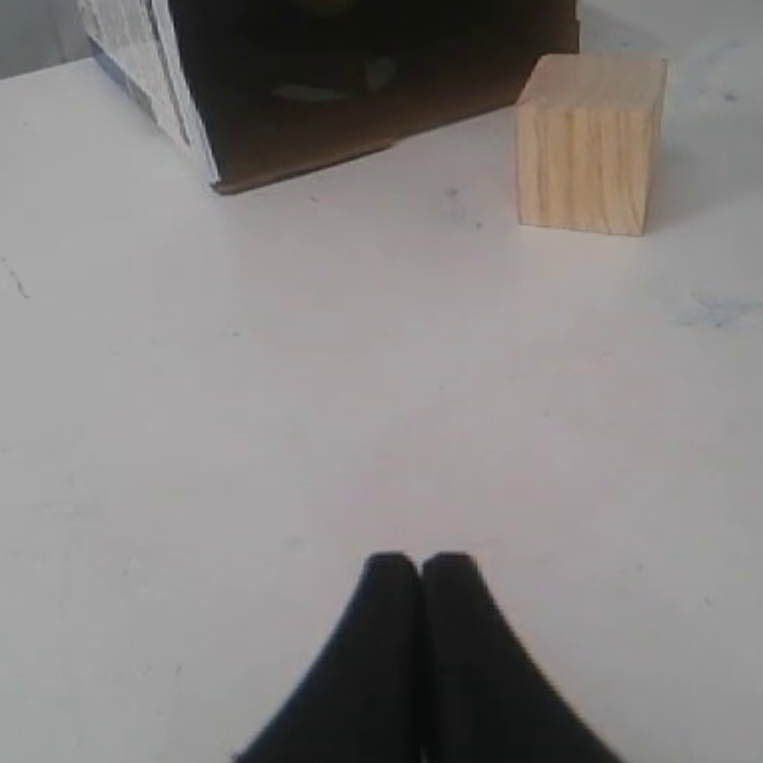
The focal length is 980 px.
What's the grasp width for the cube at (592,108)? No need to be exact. about 6 centimeters
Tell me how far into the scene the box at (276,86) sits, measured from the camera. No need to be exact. about 60 centimeters
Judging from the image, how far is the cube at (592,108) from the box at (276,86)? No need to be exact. about 24 centimeters
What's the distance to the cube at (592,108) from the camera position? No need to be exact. about 43 centimeters
